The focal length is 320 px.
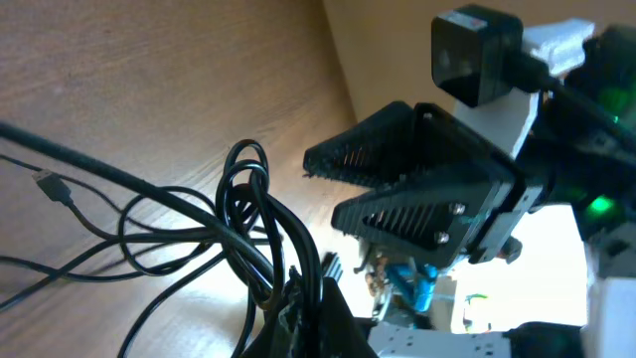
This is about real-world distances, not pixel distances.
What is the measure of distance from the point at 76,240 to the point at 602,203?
0.44 m

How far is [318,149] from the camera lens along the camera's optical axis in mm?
197

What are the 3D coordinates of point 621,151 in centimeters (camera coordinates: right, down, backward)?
(18.0, -1.7, -19.0)

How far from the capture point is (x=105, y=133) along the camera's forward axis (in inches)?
13.43

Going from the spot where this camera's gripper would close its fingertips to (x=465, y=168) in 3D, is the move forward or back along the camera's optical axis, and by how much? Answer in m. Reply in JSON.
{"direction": "forward", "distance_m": 0.067}

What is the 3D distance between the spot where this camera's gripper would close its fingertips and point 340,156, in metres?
0.12

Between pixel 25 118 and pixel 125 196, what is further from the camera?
pixel 125 196

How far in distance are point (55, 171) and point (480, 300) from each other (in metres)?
3.21

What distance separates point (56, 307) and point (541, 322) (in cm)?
53.9

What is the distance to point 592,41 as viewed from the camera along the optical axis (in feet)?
0.61

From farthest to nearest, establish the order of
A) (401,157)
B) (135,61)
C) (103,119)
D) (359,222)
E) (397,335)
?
(397,335), (135,61), (103,119), (401,157), (359,222)

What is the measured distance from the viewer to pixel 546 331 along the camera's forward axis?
0.39 m

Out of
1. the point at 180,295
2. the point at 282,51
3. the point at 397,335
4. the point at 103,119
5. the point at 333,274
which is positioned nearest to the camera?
the point at 103,119

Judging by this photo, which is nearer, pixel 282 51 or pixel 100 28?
pixel 100 28

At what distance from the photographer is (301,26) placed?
70.0 cm

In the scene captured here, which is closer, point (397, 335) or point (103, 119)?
point (103, 119)

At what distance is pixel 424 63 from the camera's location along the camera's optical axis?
77.6 cm

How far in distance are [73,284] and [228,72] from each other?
345 millimetres

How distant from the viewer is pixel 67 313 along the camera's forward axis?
30.2 centimetres

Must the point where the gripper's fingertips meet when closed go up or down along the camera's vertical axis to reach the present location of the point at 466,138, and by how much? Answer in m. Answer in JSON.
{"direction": "up", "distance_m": 0.057}

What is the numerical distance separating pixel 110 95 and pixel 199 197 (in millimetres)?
161

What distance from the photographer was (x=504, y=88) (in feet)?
0.53

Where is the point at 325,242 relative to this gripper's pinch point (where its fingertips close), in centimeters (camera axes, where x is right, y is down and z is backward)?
(1.6, 10.7, -63.3)

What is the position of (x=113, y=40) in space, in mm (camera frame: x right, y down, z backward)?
(-227, -154, -354)

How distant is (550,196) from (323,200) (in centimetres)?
54.3

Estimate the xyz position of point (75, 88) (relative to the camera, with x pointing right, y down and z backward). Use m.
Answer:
(-0.244, -0.091, -0.319)

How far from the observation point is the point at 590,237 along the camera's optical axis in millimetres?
221
